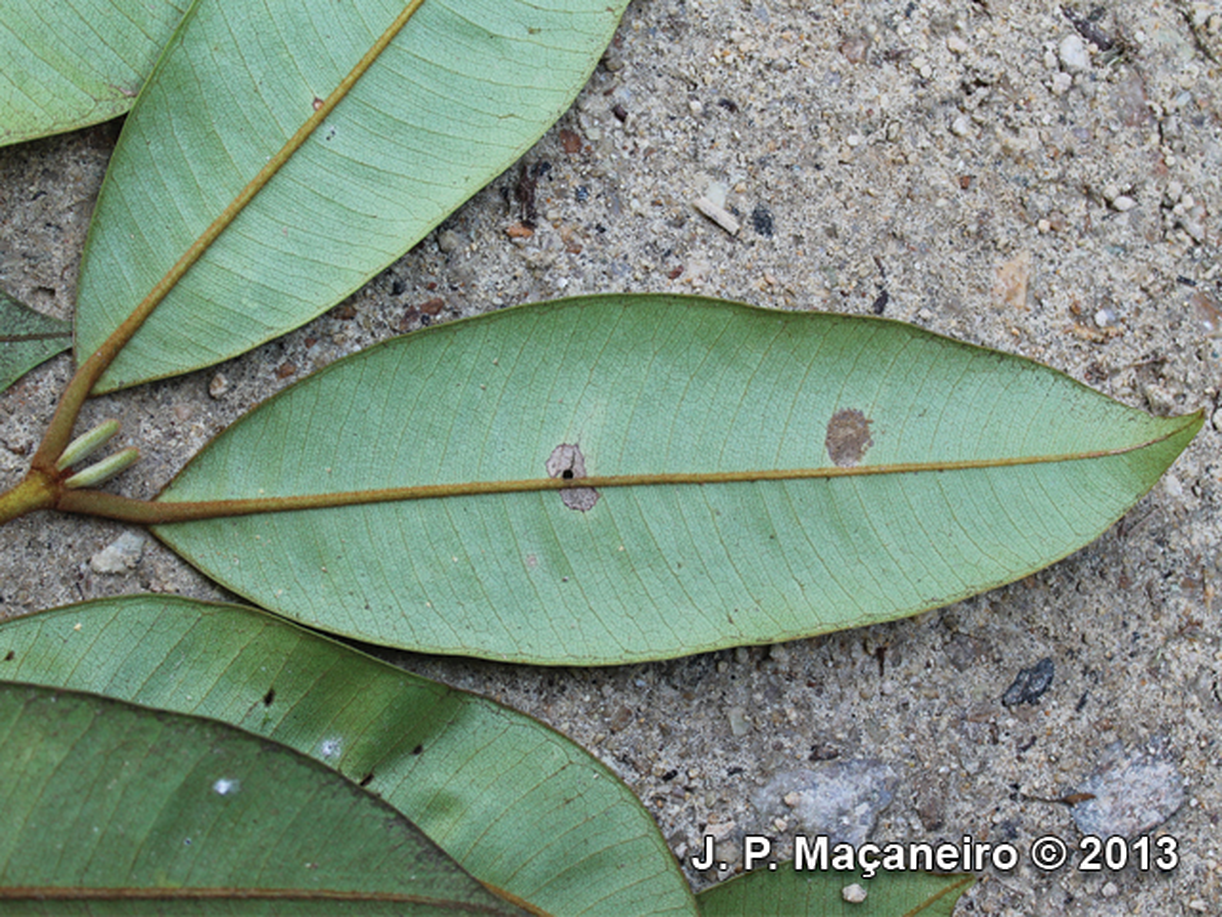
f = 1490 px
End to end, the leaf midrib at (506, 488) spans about 11.9 cm.
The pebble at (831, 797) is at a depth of 16.5 cm.
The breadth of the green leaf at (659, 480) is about 3.7 cm.
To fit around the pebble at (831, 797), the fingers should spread 0.9 cm.
